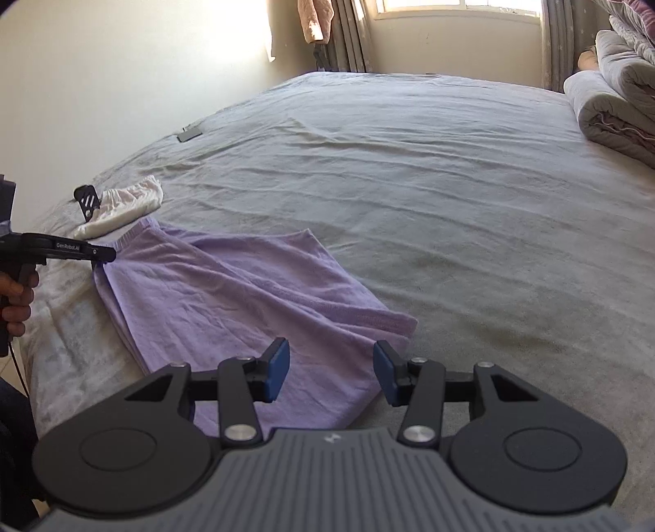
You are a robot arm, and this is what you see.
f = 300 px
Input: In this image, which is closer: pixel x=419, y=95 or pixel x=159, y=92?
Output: pixel x=419, y=95
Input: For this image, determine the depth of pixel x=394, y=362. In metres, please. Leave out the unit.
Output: 0.099
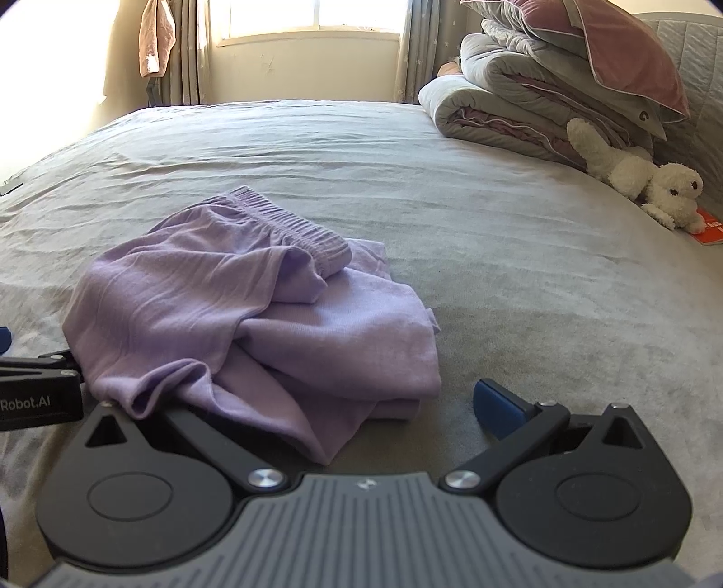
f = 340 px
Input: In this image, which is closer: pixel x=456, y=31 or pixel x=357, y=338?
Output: pixel x=357, y=338
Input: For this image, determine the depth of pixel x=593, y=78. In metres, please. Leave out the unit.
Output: 0.445
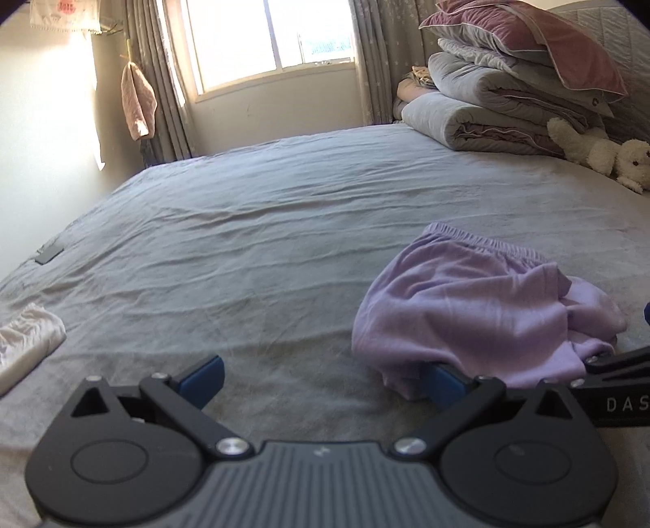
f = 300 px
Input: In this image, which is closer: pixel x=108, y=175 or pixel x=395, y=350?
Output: pixel x=395, y=350
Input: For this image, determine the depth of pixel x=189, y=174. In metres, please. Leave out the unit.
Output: 1.008
